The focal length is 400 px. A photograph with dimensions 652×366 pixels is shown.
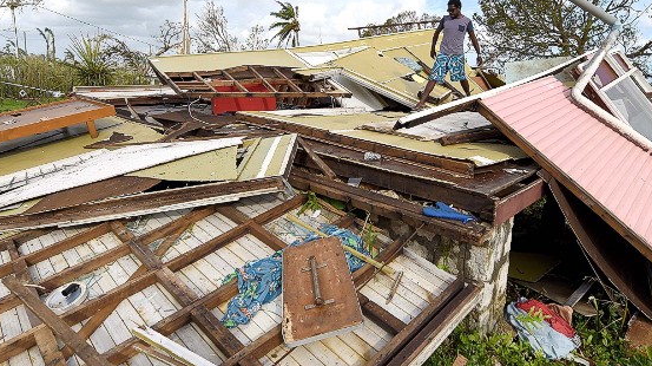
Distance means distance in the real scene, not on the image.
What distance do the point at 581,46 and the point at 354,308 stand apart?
20713 millimetres

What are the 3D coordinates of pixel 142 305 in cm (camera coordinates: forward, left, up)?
(350, 156, -104)

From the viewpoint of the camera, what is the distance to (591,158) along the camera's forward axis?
4488 mm

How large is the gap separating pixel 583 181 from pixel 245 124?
5.42 metres

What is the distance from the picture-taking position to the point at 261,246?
4.28m

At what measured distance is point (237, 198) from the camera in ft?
15.0

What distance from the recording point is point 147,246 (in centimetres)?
422

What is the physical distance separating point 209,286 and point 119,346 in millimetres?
930

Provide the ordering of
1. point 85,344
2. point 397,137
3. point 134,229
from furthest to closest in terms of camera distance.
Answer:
point 397,137 → point 134,229 → point 85,344

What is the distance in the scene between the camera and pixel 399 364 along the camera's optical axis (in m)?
2.88

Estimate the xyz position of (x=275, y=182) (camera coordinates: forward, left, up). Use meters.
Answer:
(4.56, 0.57, 0.01)

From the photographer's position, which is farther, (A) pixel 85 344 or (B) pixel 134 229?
(B) pixel 134 229

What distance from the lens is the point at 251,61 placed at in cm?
1144

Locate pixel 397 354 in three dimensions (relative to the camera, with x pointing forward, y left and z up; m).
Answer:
(3.00, -0.55, -1.30)

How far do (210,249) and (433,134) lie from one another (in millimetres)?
3363

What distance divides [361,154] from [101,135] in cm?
551

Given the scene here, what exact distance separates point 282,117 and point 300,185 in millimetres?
2425

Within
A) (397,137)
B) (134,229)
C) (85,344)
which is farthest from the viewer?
(397,137)

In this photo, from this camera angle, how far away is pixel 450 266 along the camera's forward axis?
13.6 feet

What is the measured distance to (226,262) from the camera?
13.3 feet

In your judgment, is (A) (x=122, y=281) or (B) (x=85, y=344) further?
(A) (x=122, y=281)

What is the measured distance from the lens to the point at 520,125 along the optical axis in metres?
4.49

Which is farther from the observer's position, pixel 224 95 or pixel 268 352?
pixel 224 95
